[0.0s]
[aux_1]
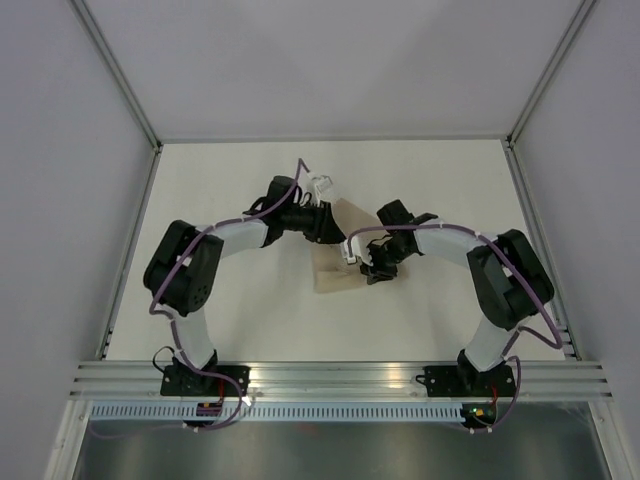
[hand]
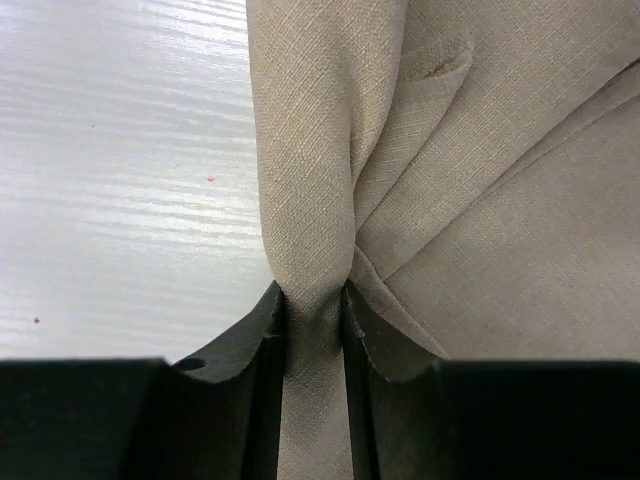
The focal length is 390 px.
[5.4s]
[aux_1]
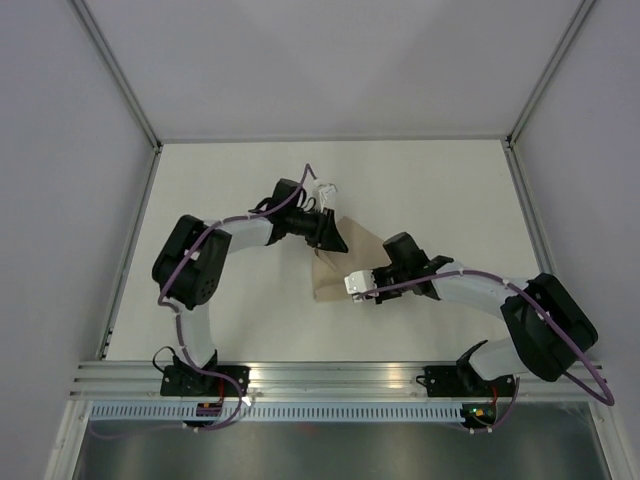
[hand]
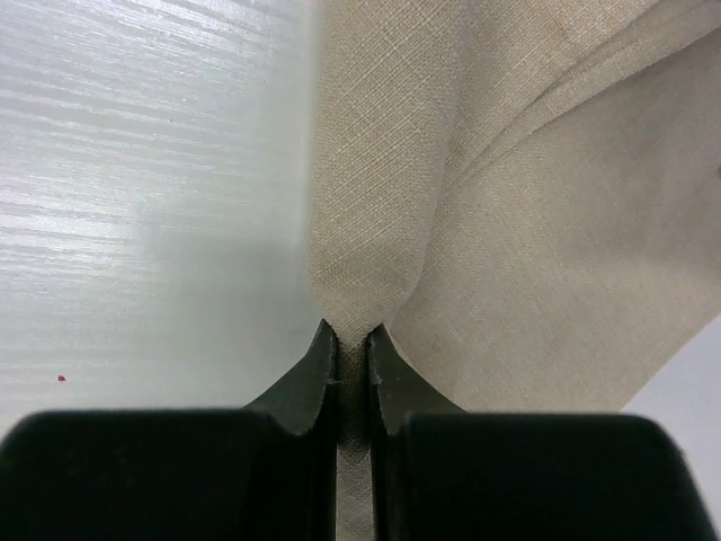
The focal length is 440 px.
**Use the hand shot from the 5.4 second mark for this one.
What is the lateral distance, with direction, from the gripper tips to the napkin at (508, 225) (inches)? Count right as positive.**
+2.4

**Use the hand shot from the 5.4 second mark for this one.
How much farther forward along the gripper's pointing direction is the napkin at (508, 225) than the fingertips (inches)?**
1.7

